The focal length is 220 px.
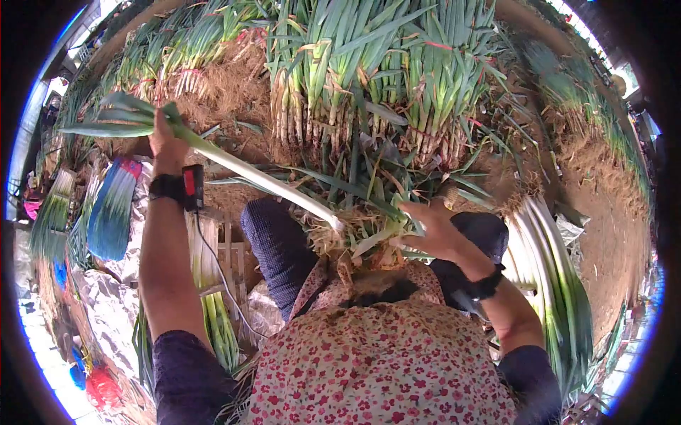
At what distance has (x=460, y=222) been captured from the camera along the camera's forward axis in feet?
1.938

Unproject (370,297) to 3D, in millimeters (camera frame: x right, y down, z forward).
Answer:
(47, 116, 308)

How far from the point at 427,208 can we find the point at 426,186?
1.786ft

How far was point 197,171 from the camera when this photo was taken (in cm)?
26.8

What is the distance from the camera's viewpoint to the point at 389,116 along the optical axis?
0.799 meters

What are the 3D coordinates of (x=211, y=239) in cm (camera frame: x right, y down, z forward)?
(-44.7, 7.2, 67.4)

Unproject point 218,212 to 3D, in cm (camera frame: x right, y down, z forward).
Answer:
(-43.3, -2.3, 69.7)

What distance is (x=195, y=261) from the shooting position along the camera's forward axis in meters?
0.560

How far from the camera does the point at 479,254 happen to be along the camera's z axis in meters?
0.305

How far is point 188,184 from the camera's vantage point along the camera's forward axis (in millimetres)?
259

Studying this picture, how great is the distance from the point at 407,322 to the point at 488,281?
0.636ft

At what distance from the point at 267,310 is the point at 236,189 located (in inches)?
21.74

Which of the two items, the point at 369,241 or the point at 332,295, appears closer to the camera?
the point at 332,295

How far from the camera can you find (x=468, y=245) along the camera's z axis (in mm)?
314

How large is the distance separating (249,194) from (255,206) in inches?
20.79

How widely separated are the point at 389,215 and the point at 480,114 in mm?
901

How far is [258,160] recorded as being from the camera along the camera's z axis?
936 millimetres

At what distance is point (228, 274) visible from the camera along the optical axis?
0.687 metres

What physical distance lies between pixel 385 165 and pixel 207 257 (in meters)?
0.740
